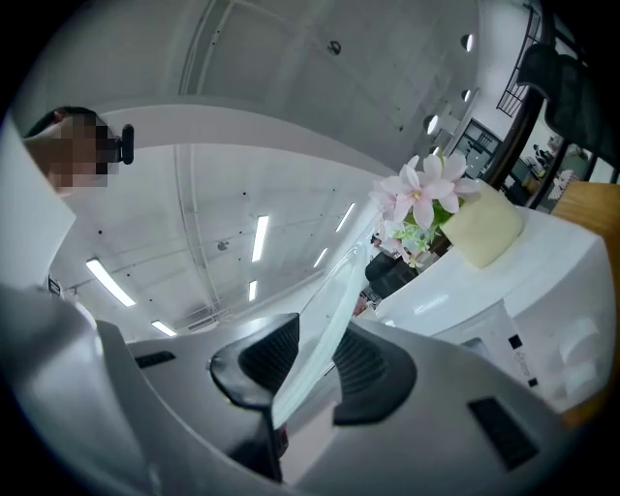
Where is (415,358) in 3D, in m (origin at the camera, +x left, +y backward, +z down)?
(-0.043, -0.045, 0.049)

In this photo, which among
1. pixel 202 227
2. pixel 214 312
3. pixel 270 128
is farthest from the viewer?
pixel 214 312

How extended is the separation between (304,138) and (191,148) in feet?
4.691

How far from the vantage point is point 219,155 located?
1.554m

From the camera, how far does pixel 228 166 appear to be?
5.703ft

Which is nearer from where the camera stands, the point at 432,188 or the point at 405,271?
the point at 432,188

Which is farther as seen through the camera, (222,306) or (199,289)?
(222,306)

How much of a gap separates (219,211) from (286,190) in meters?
1.279

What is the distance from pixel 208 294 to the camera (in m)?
3.077

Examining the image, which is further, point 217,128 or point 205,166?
point 205,166

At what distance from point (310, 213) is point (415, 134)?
3.935 meters

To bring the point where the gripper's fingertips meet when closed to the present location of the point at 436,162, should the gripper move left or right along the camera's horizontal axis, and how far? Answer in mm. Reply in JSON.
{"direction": "right", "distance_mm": 134}

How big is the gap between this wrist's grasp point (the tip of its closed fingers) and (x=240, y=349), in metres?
0.058

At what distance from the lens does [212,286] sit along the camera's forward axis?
9.841ft

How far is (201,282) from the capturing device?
8.673 feet

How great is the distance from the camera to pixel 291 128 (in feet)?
2.902

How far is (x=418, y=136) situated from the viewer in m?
3.294

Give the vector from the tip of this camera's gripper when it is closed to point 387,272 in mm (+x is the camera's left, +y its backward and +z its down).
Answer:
(-701, -1185, 220)

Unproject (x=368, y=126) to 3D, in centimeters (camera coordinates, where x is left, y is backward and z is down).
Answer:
(-99.8, -215.8, -214.2)

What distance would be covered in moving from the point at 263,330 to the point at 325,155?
1532 millimetres

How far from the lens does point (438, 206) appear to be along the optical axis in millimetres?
138

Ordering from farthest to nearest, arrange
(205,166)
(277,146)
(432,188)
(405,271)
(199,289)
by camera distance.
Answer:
(199,289), (205,166), (405,271), (277,146), (432,188)

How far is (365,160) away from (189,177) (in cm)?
234.9

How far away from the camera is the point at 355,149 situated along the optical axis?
1487mm

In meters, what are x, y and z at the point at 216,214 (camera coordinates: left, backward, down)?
(1.575, -2.101, -0.476)

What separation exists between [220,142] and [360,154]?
1560 millimetres

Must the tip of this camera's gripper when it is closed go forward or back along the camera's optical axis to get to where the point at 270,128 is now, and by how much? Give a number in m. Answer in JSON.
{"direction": "forward", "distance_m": 0.694}
